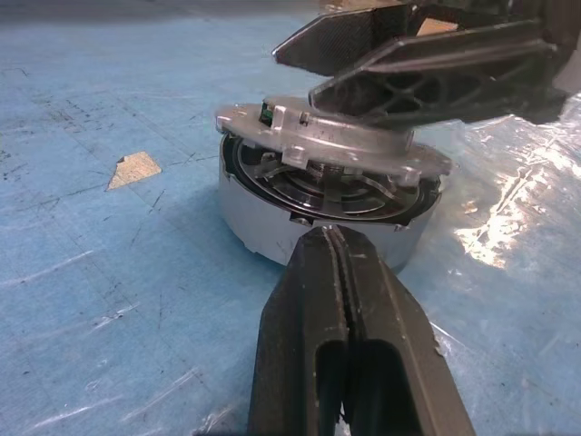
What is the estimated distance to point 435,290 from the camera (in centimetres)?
15.0

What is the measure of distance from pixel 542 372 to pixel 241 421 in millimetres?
106

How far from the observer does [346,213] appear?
0.417 ft

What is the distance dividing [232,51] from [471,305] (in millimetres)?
354

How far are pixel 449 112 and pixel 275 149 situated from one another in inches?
2.23

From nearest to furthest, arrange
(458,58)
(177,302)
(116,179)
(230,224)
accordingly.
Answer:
(458,58) < (177,302) < (230,224) < (116,179)

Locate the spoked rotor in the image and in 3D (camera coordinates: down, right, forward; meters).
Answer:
(338, 189), at (-0.011, 0.017, 0.134)

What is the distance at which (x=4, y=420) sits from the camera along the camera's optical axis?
0.09 meters

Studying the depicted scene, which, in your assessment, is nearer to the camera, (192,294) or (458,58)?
(458,58)

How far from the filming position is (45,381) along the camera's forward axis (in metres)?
0.10

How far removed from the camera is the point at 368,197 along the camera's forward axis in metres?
0.14

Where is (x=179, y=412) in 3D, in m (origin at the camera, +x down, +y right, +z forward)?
(0.053, -0.030, 0.096)

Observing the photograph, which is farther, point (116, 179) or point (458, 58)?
point (116, 179)

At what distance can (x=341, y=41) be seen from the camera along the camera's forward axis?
0.17m

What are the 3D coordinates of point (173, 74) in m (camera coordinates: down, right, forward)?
(-0.124, -0.101, 0.305)

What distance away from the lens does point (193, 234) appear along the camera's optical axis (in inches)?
5.97

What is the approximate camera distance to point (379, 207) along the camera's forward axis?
0.435 feet

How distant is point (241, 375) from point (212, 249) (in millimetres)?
55
